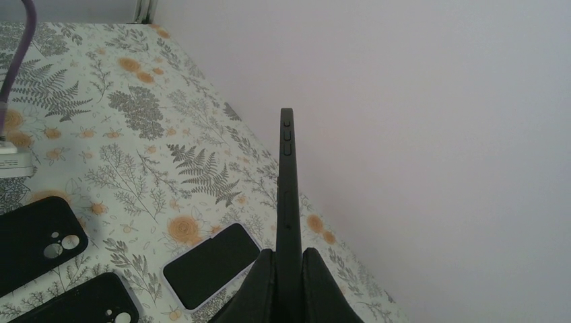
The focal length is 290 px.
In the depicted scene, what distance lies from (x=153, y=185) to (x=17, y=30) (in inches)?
14.21

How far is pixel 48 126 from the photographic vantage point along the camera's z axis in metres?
0.426

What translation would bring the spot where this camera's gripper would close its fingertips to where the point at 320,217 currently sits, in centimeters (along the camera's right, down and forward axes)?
(7.0, 7.8, 51.8)

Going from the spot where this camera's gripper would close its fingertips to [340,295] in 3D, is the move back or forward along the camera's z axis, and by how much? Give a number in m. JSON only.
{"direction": "back", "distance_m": 0.032}

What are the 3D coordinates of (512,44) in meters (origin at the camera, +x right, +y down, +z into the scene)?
(0.278, -0.147, 0.352)

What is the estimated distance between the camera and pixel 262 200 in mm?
559

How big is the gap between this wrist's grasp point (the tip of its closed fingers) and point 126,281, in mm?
359

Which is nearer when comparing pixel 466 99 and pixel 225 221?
pixel 466 99

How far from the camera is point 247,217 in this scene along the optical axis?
0.517 m

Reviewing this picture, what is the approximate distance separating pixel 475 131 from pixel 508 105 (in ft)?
0.162

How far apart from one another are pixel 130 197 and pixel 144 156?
3.18 inches

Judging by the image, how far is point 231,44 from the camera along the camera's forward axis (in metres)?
0.607

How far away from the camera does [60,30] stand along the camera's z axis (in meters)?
0.536

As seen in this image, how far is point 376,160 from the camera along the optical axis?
1.661 ft

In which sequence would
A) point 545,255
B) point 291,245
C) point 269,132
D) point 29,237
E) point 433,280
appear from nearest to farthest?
point 291,245, point 29,237, point 545,255, point 433,280, point 269,132

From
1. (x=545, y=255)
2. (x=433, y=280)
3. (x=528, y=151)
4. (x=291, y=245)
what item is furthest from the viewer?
(x=433, y=280)

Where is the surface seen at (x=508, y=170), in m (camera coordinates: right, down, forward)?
(0.308, 0.009, 0.397)

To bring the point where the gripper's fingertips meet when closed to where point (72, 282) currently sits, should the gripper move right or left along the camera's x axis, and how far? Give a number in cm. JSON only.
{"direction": "left", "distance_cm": 25.4}

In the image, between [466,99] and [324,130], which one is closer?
[466,99]

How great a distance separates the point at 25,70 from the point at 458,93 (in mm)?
659

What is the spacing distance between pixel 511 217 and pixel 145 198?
1.777 feet

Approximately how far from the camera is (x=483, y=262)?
1.505 feet

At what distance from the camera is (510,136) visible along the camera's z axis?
0.383 m

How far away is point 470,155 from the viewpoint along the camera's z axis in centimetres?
41.8

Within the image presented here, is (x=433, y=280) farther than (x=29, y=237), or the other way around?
(x=433, y=280)

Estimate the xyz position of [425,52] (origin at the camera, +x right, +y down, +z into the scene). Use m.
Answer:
(0.197, -0.158, 0.407)

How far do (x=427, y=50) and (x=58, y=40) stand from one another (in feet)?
2.064
